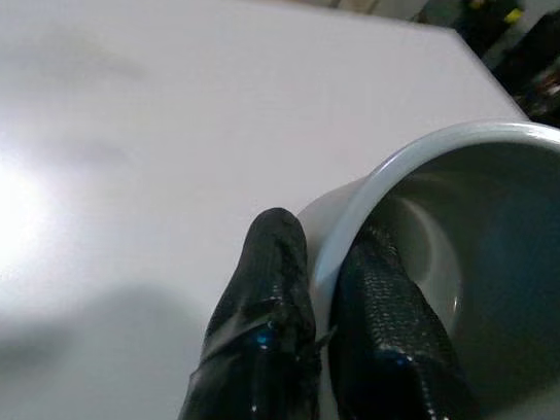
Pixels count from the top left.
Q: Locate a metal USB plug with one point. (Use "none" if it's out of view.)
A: none
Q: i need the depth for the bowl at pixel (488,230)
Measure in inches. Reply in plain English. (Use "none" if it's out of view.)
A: It's 5.0 inches away.
